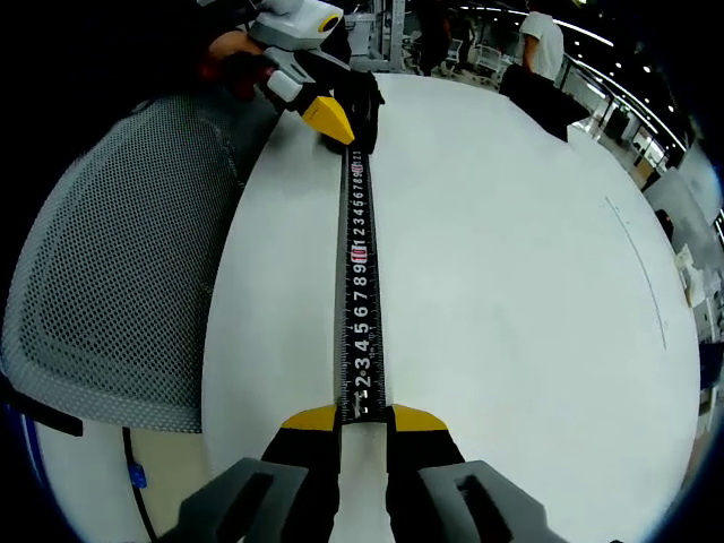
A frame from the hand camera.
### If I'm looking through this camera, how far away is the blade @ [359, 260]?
Approx. 14.7 centimetres

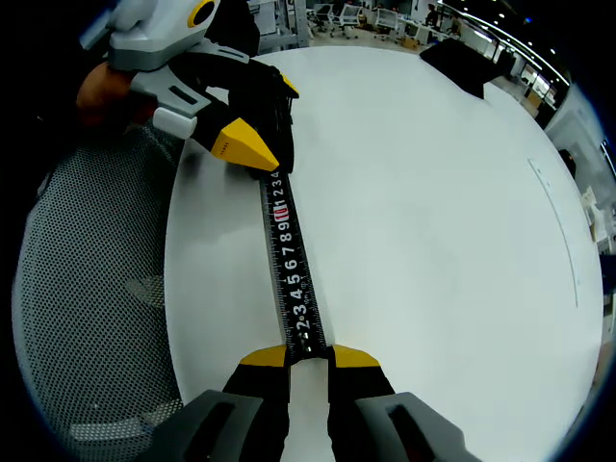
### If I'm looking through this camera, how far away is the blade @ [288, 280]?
Approx. 12.5 centimetres

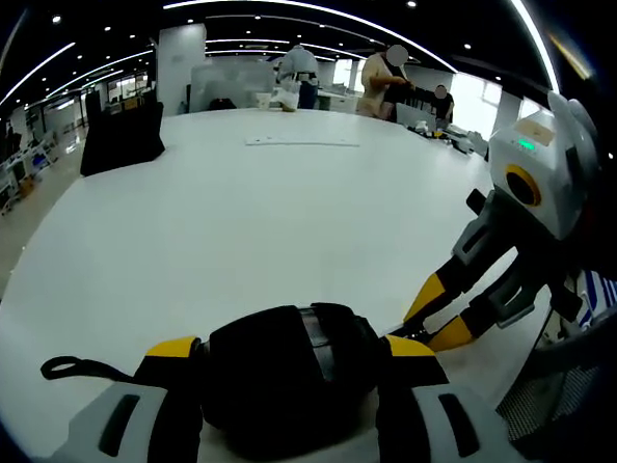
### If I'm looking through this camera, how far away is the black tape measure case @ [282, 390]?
Approx. 5.7 centimetres

